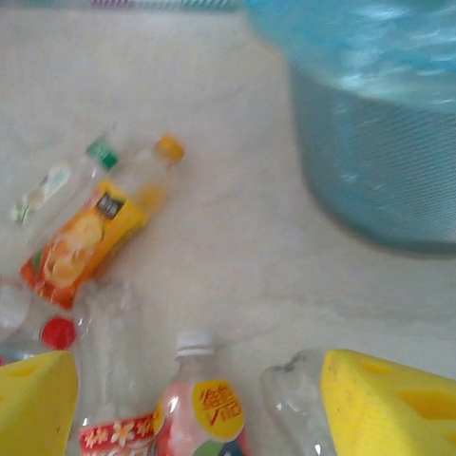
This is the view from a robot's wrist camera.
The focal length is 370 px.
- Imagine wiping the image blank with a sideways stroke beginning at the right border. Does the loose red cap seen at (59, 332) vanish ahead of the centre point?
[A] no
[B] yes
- A
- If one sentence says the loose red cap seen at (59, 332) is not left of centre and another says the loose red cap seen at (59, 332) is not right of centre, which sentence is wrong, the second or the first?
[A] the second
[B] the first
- B
